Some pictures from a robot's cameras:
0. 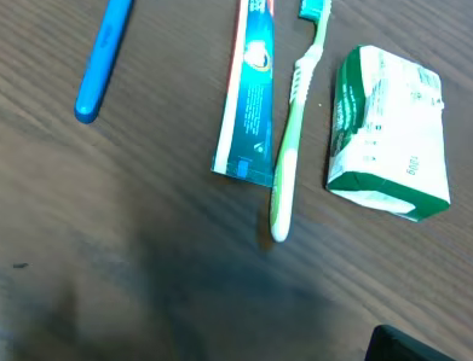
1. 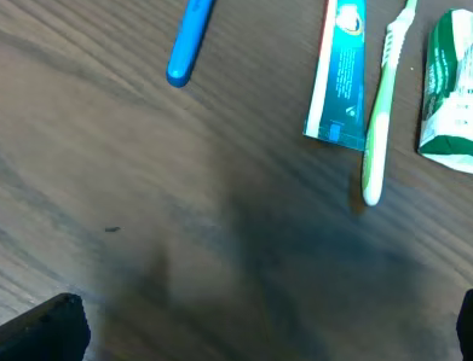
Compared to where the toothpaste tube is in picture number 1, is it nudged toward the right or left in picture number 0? left
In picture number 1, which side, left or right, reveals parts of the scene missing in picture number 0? left
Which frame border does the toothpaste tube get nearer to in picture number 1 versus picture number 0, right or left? right
